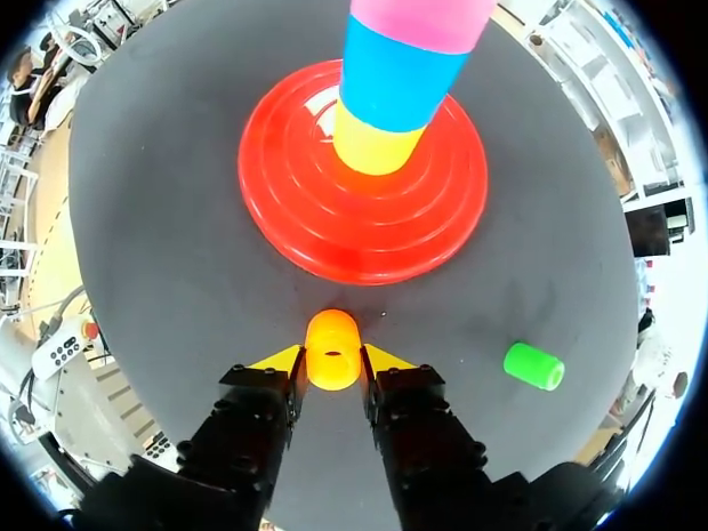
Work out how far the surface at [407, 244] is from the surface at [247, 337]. 11.8 centimeters
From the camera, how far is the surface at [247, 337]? 14.6 centimeters
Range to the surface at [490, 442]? 16.5 centimeters
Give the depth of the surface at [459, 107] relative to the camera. 13.8 centimeters
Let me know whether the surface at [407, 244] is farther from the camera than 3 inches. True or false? True
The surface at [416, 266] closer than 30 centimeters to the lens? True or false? True
